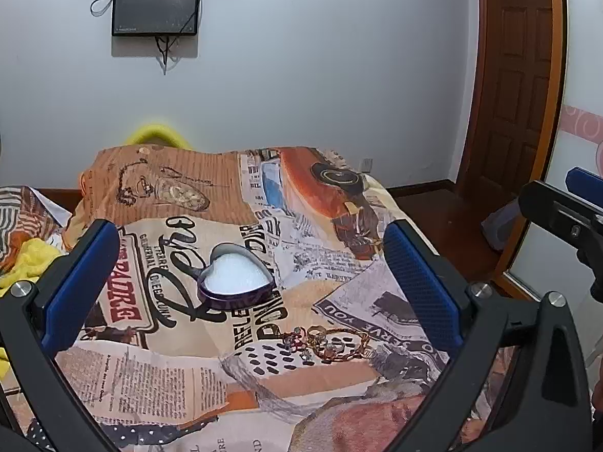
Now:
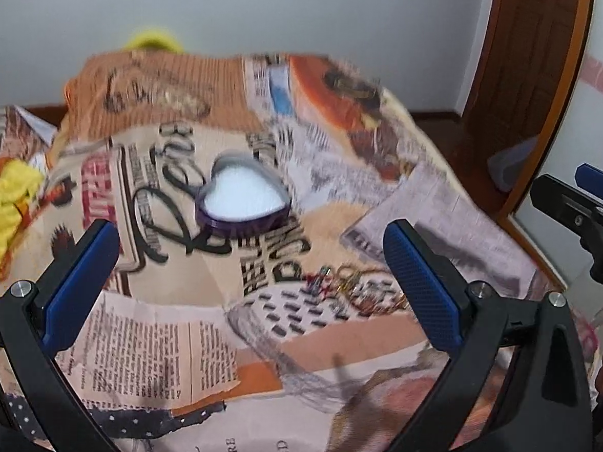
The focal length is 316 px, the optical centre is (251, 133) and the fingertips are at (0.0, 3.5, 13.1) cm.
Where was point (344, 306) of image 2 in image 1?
[311, 355]
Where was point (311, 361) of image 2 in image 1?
[282, 391]
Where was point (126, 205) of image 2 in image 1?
[142, 283]
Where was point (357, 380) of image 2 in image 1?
[316, 403]
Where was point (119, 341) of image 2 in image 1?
[140, 378]
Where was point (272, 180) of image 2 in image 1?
[259, 265]
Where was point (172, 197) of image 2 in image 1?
[178, 278]
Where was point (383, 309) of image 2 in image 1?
[343, 358]
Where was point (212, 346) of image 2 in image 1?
[209, 383]
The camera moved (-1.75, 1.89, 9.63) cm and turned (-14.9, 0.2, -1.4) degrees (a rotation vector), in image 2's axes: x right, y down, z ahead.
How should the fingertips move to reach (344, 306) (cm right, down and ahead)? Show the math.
Match in image 1: (311, 355)
Lens distortion: too large to triangulate
Depth: about 21.3 cm
Right of the camera: about 7.4 cm
Down from the camera: about 13.6 cm
Offset = (right, down, depth) - fingertips = (7.4, 13.6, 21.3) - (0.0, 3.5, 13.1) = (7.4, 10.1, 8.2) cm
Between the fingers? no
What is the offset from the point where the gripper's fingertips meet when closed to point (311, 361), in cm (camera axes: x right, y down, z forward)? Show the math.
Match in image 1: (282, 391)
Lens distortion: too large to triangulate
Depth: about 16.3 cm
Right of the camera: about 4.0 cm
Down from the camera: about 14.9 cm
Offset = (right, down, depth) - fingertips = (4.0, 14.9, 16.3) - (0.0, 3.5, 13.1) = (4.0, 11.4, 3.2) cm
Between the fingers? no
